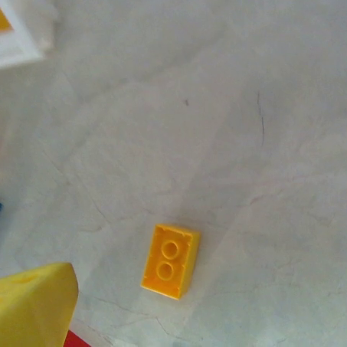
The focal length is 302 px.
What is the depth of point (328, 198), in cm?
21.9
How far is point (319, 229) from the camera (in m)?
0.217
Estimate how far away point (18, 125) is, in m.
0.307
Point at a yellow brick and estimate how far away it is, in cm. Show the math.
Location: (171, 260)
Opposite edges: (162, 294), (179, 227)
Apparent span = sqrt((179 - 162)^2 + (294 - 227)^2) = 69 px
Actual span ≈ 5.0 cm
Distance from the camera = focal length * actual span / apparent span = 302 * 5.0 / 69 = 21.9 cm
